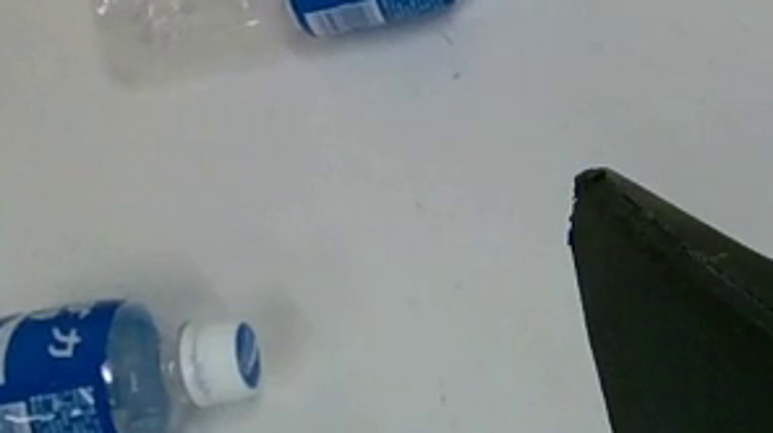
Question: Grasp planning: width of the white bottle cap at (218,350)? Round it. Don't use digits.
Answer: three centimetres

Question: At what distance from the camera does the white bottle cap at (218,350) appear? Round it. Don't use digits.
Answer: thirty-seven centimetres

